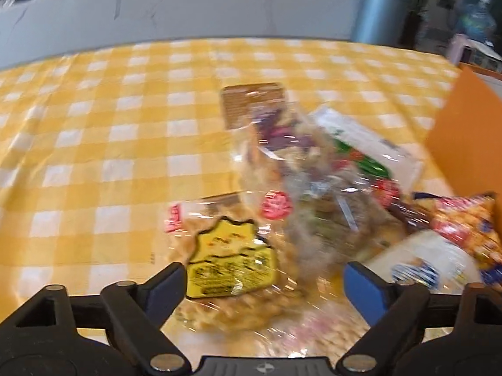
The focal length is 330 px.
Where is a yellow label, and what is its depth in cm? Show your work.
Pixel: (232, 262)
Endpoints: (189, 259), (274, 253)
Apparent span = sqrt((274 - 189)**2 + (259 - 253)**2) = 85 px
Physical span ~ 5.2 cm
Distance from the camera = focal length * physical span / apparent span = 330 * 5.2 / 85 = 20.2 cm
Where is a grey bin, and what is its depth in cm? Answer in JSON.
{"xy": [383, 11], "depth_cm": 131.8}
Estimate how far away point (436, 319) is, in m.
0.086
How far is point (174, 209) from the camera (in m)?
0.215
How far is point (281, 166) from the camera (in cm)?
24.5
